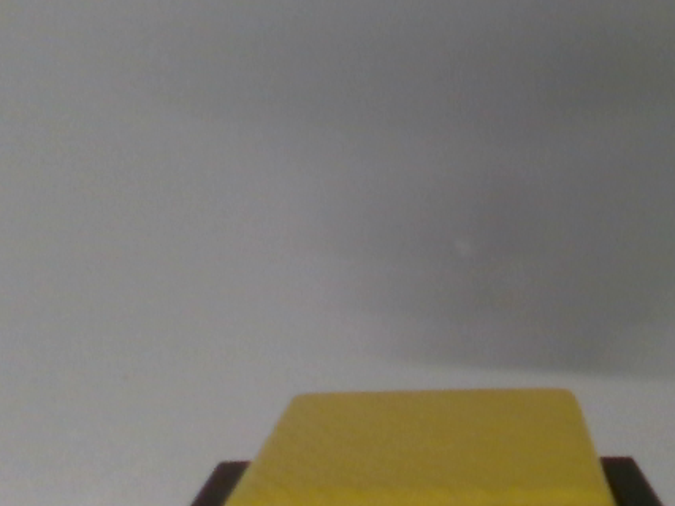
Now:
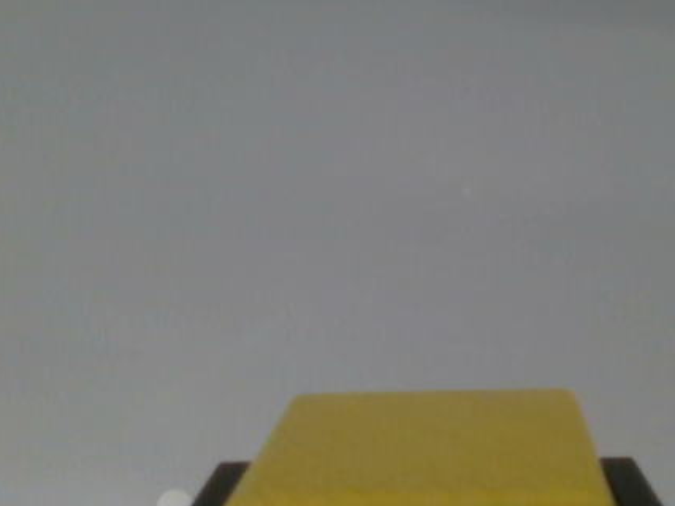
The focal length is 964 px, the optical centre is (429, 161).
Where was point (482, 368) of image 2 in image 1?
out of view
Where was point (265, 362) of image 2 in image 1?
out of view
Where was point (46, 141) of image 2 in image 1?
out of view
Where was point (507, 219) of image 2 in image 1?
[539, 287]
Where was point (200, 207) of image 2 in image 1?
out of view
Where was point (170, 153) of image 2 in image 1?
out of view
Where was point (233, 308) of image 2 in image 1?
[20, 452]
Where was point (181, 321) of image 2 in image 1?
out of view
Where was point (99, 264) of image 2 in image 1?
out of view
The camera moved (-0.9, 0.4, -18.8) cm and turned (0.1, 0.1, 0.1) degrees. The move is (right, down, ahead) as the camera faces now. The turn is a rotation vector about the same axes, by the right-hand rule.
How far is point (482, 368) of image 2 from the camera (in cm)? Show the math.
Same point in image 1: out of view, so can't triangulate
Depth ≈ 39.6 cm
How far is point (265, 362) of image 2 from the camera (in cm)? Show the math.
Same point in image 1: out of view, so can't triangulate
Depth ≈ 40.2 cm
